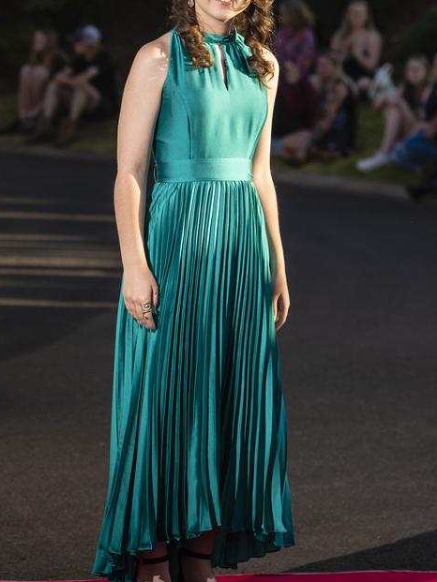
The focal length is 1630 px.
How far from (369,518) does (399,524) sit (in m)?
0.12

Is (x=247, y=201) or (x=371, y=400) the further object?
(x=371, y=400)

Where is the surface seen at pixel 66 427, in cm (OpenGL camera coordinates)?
(-67, -60, -715)

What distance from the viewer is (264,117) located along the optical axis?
4696 millimetres

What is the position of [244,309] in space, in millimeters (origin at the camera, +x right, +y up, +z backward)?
(74, -54, -4660)

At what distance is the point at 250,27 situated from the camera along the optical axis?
470cm

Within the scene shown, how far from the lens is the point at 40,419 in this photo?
288 inches

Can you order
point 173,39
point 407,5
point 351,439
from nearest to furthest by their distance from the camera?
point 173,39 < point 351,439 < point 407,5

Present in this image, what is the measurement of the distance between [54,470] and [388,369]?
2.52 metres

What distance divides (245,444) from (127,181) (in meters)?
0.83

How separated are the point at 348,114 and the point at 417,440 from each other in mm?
12092

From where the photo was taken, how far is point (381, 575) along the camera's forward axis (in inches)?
202

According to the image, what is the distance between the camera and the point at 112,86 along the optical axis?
889 inches

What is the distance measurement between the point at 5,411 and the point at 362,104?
14610 mm

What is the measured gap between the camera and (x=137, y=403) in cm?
459

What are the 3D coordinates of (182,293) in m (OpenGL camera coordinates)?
(-0.10, -0.01, -4.60)

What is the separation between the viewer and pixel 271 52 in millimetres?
4774

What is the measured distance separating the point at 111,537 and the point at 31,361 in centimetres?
413

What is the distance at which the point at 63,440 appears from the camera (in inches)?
273

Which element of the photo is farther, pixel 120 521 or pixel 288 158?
pixel 288 158

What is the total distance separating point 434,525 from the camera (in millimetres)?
5741

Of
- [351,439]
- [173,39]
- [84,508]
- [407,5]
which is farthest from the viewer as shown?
[407,5]
